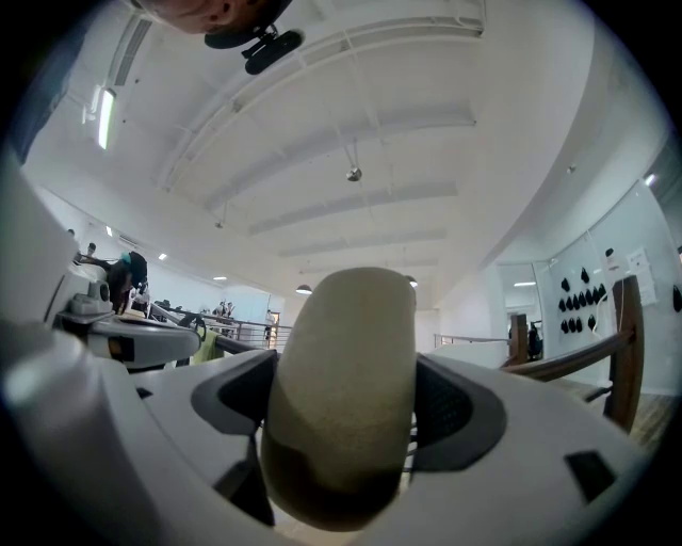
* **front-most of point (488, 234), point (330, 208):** Point (488, 234)
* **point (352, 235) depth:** 4.59 meters
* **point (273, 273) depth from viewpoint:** 5.83 meters
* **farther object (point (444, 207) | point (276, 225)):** Point (276, 225)
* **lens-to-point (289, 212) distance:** 3.89 meters
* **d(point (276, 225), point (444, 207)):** 4.30 meters
